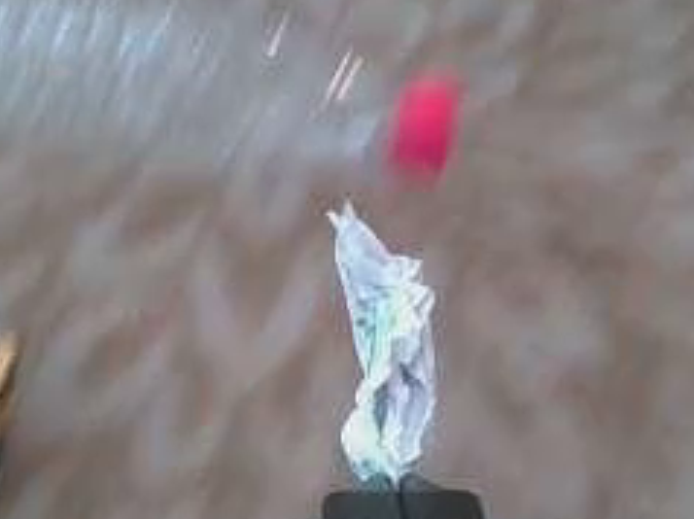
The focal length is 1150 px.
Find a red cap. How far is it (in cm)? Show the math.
Pixel: (421, 150)
Edge pixels: (414, 176), (434, 76)
Size in the image = √((434 − 414)² + (176 − 76)²) = 102 px
Physical size ≈ 3.5 cm
Distance from the camera = focal length × physical size / size in the image = 1150 × 3.5 / 102 = 39.5 cm
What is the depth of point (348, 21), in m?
0.496
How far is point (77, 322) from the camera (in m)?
0.352
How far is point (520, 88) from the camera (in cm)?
46.8
